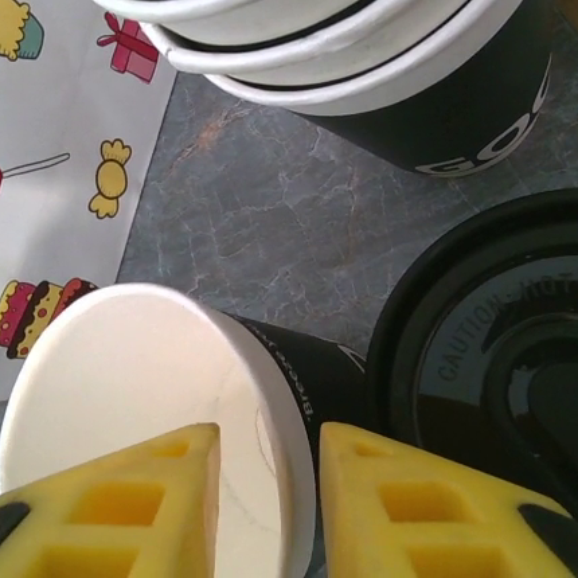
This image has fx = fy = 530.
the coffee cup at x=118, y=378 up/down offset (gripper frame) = 2.1 cm down.
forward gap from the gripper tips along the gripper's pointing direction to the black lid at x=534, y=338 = 1.1 cm.
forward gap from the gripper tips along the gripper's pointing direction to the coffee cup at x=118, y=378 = 4.5 cm.
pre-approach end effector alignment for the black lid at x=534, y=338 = 4.8 cm to the right and 1.6 cm up.
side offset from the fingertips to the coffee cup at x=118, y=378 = 4.2 cm to the left.
